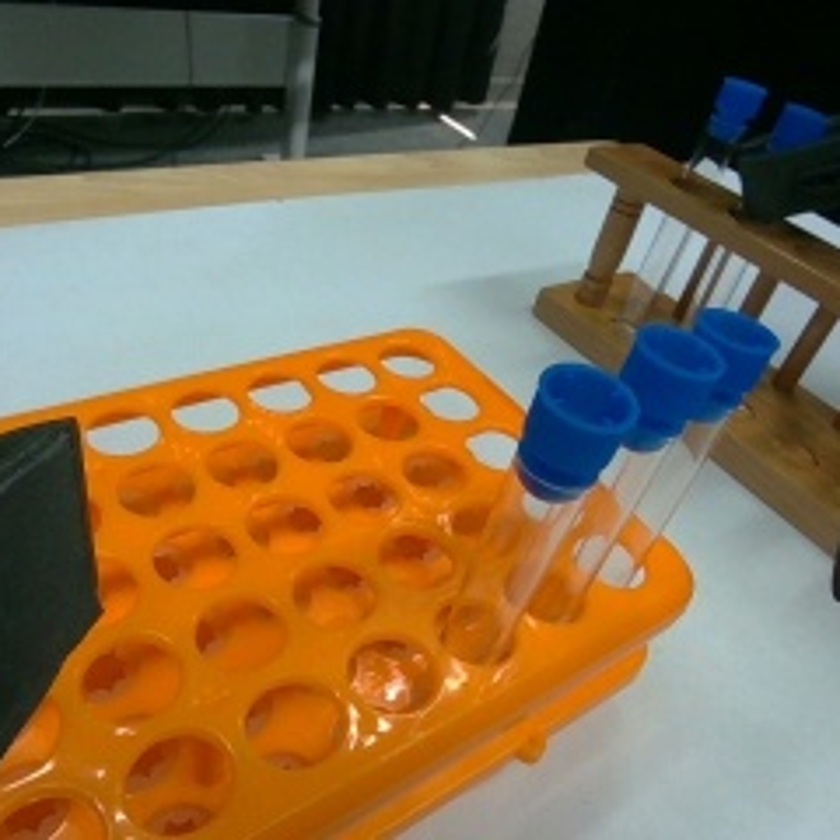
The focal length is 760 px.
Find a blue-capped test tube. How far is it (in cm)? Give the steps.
Location: (586, 407)
Opposite edges: (497, 497), (569, 533)
Apparent size = sqrt((569 - 497)^2 + (533 - 497)^2) = 80 px
True size: about 1.4 cm
Depth = focal length * true size / apparent size = 760 * 1.4 / 80 = 13.3 cm
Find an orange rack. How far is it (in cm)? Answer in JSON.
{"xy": [260, 708], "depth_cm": 14.6}
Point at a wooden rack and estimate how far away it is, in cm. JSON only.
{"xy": [785, 449], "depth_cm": 30.0}
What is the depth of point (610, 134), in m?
1.39
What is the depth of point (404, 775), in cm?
14.1
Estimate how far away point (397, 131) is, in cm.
239.8
